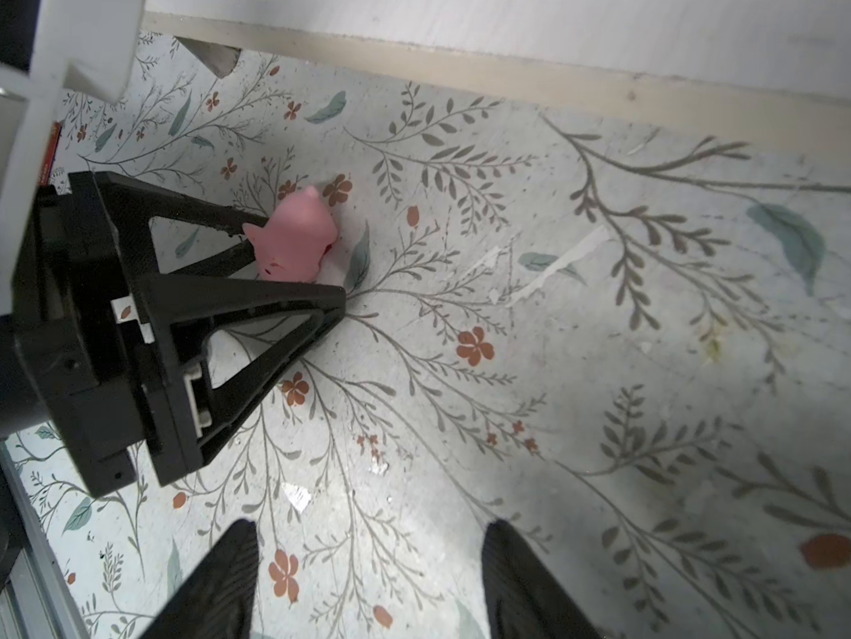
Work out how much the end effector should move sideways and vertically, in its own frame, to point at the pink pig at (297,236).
3.1 cm to the left, then 3.2 cm up

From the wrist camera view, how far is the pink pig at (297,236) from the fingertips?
around 12.6 cm

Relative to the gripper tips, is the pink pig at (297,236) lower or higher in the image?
higher

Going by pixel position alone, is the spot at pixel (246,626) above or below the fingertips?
below

